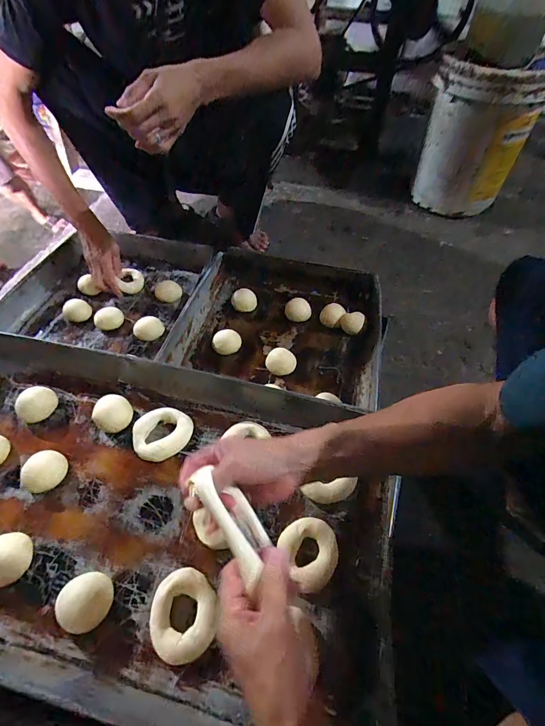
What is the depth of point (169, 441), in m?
0.529
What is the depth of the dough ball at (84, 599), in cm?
41.4
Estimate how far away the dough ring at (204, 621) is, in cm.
40.9
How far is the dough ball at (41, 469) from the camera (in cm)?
50.8
